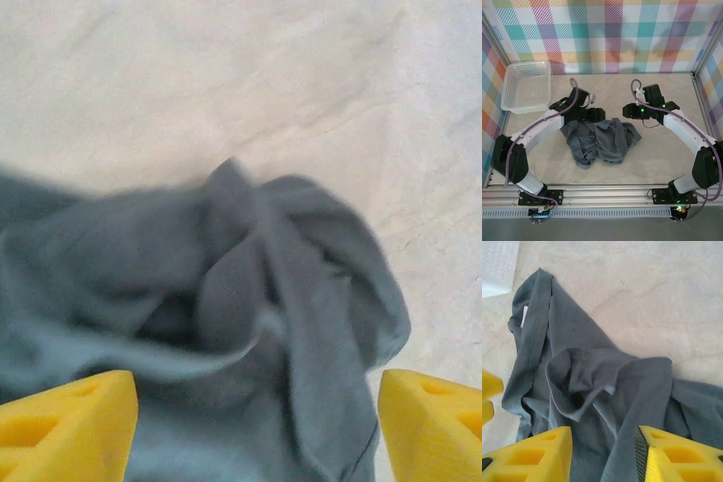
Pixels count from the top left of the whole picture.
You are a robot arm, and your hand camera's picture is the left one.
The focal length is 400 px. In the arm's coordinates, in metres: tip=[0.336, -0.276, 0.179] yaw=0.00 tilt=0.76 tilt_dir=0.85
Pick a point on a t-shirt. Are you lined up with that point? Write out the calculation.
T-shirt: pixel (241, 281)
Going straight down, the gripper lands at: (153, 344)
Error right in the picture ≈ 0.041 m
Error up in the picture ≈ 0.025 m
Picture right, in the arm's axes = (cos(yaw), sin(yaw)) = (cos(0.00), sin(0.00)) = (1.000, 0.000)
Picture up, in the arm's axes = (-sin(yaw), cos(yaw)) = (0.000, 1.000)
Move = error right · picture right + error up · picture up = 0.041 · (1.000, 0.000) + 0.025 · (0.000, 1.000) = (0.041, 0.025) m
New position = tip + move = (0.336, -0.276) + (0.041, 0.025) = (0.377, -0.251) m
Length of the move = √(0.041² + 0.025²) = 0.048 m
Lined up (within 0.02 m)? 0.048 ≥ 0.02, so no
